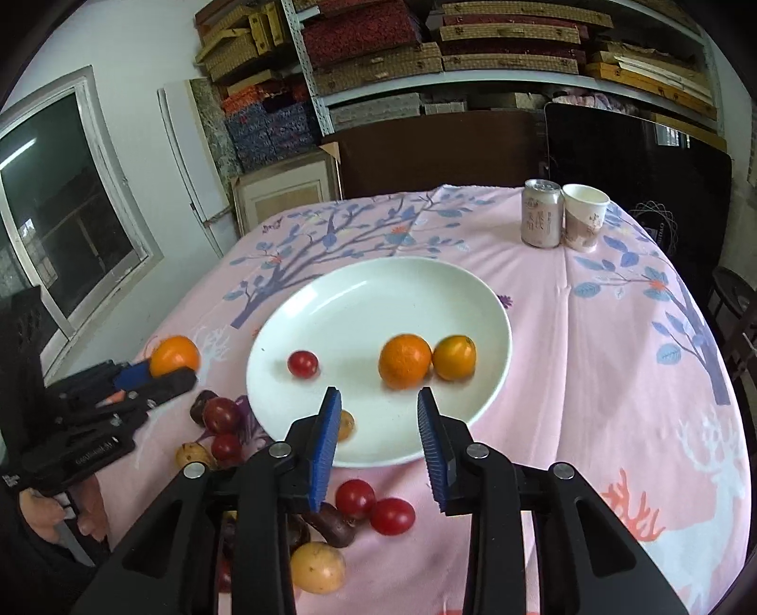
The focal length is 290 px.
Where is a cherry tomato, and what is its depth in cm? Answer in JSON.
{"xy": [303, 363], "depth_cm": 26.9}
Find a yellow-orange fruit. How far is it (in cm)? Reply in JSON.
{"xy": [454, 357], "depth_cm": 22.8}
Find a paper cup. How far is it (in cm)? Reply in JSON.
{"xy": [585, 215], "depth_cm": 30.1}
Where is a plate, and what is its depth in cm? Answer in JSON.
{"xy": [360, 303], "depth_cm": 34.9}
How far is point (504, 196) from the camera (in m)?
0.510
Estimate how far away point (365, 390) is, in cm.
26.1
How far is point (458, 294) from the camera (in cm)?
30.6
